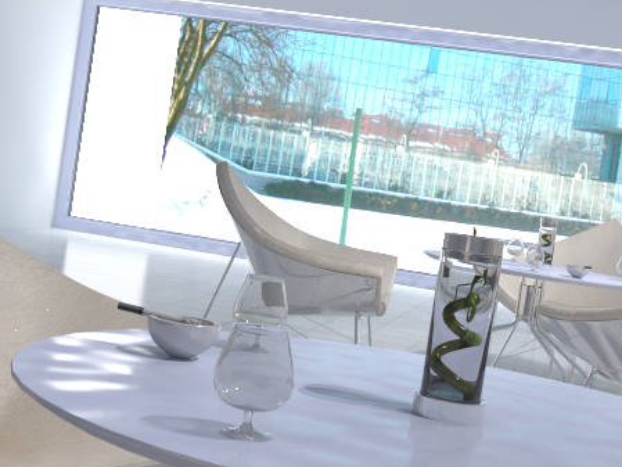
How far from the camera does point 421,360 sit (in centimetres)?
163

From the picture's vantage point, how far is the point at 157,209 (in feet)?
38.7

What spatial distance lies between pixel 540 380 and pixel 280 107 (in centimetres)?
1001

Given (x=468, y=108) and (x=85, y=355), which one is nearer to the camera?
(x=85, y=355)

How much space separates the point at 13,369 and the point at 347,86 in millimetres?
10341

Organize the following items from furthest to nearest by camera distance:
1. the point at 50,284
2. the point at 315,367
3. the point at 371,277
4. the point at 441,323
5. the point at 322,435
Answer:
the point at 371,277 > the point at 50,284 > the point at 315,367 > the point at 441,323 > the point at 322,435

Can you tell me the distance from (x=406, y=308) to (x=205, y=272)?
1.40 metres

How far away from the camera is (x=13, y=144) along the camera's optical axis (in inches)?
367

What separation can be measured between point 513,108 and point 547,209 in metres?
0.96

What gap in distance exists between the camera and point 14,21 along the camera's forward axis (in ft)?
29.6

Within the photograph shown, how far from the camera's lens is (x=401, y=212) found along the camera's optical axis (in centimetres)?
1128

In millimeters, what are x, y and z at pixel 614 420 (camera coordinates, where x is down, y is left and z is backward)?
(209, -339, -1383)

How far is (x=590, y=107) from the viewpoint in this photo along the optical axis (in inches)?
429

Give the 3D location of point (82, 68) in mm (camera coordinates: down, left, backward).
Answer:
(-1375, 1906, -10185)

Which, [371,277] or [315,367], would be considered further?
[371,277]

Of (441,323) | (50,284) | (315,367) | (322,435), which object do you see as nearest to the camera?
(322,435)

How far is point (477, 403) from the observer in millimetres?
1235

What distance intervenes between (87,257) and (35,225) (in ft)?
6.58

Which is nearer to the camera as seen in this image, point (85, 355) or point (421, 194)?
point (85, 355)

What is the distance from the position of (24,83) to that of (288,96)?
9.61 ft

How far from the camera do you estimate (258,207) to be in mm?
4994

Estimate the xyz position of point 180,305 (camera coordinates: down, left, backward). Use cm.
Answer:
(37, 66, -624)

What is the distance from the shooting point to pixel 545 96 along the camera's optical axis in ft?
36.0
